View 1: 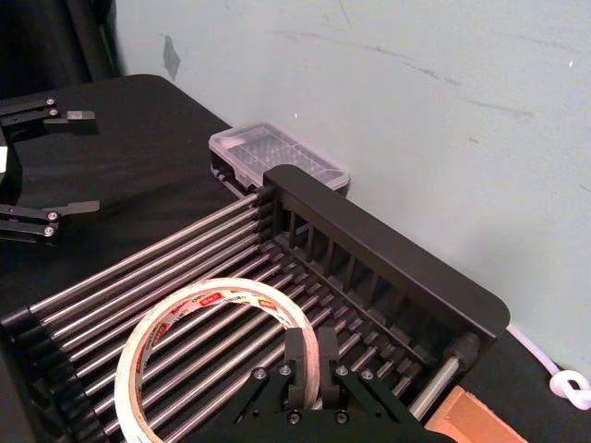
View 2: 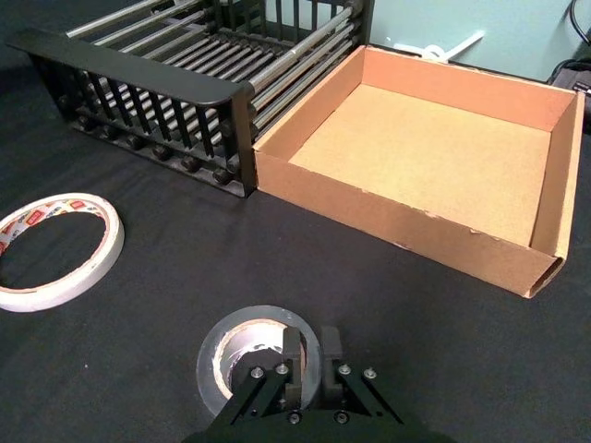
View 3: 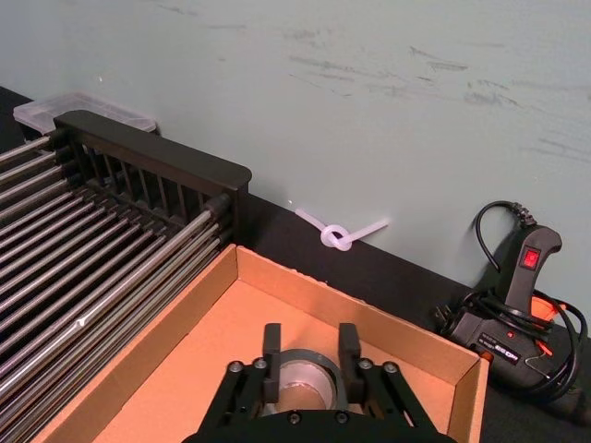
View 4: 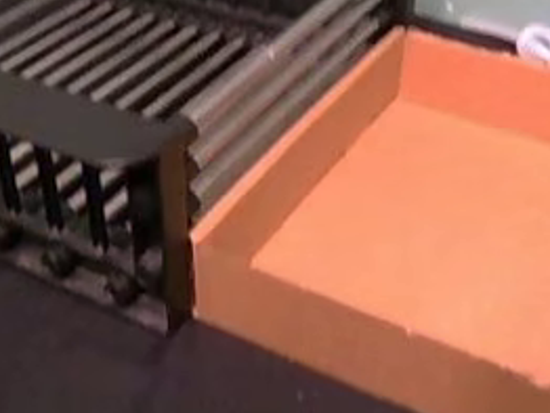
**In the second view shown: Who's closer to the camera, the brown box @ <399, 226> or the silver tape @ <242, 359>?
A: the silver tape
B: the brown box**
A

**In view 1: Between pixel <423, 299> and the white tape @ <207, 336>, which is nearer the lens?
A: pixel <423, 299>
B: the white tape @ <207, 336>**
A

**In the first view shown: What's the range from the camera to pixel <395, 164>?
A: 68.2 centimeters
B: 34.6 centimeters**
B

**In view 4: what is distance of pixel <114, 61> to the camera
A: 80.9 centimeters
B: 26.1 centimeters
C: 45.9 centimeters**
C

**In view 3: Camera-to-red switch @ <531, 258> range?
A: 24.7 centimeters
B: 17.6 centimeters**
A

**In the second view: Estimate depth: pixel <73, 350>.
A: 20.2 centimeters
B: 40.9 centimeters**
A

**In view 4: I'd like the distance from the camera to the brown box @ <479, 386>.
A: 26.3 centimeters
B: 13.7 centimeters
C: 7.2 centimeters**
A

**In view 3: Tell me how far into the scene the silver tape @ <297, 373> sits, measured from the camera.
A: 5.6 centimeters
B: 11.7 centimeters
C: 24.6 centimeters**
C

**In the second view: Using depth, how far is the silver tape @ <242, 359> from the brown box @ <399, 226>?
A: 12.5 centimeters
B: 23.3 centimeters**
A

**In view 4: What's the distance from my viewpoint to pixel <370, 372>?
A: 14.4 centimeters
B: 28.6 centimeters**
B

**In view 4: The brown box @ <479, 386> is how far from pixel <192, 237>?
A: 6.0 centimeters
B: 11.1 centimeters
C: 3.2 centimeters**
B

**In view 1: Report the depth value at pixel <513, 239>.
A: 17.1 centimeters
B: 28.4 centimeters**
B

